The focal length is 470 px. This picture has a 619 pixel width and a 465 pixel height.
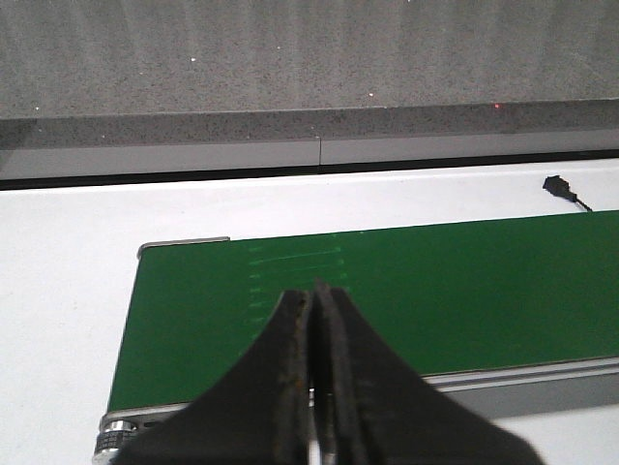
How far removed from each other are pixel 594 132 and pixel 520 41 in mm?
161

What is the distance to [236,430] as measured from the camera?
0.196ft

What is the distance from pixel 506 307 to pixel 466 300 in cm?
2.9

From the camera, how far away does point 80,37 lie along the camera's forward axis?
2.018ft

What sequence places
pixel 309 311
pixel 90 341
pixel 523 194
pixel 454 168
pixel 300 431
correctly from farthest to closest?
pixel 454 168 → pixel 523 194 → pixel 90 341 → pixel 309 311 → pixel 300 431

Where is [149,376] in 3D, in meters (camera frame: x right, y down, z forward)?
(-0.109, 0.112, 0.324)

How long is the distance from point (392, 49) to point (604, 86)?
0.271 metres

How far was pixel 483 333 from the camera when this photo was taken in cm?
35.1

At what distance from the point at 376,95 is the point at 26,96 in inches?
16.53

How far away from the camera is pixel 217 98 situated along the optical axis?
57.4cm

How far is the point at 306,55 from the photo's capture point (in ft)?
2.101

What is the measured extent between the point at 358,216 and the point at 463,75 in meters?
0.243

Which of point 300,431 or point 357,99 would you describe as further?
point 357,99

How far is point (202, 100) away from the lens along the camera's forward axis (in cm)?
56.9

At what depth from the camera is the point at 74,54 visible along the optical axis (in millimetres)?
619

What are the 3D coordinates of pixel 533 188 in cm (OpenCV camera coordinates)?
(27.9, -2.8, 59.7)

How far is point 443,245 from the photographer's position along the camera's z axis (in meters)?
0.421

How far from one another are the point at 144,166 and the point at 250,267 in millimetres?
272

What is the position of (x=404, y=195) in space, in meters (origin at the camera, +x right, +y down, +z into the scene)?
(0.117, -0.020, 0.586)

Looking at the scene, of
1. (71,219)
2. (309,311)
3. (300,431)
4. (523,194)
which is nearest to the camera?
(300,431)

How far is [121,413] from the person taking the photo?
11.89 inches

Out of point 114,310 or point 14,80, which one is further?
point 14,80

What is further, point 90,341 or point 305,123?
point 305,123
